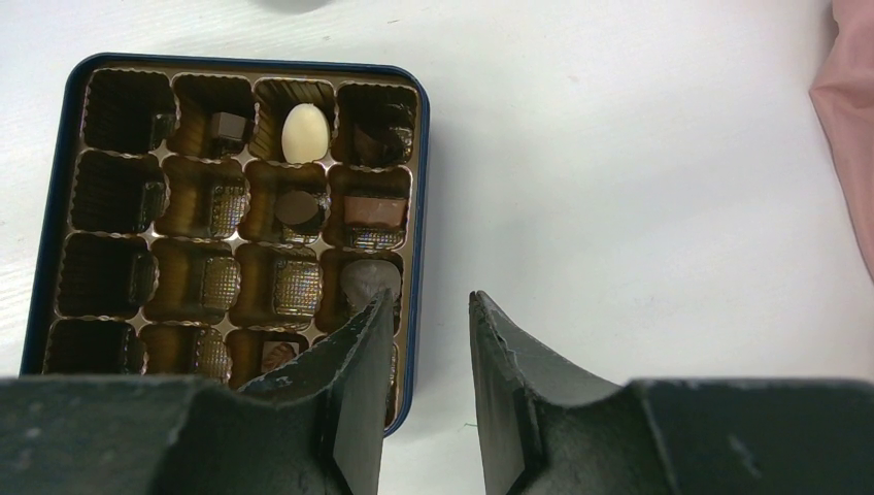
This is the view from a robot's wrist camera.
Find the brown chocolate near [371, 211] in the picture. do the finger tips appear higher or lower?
lower
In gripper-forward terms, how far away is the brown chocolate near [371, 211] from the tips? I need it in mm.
90
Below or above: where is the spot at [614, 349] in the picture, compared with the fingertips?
below
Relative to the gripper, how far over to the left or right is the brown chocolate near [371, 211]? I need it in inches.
1.3 left
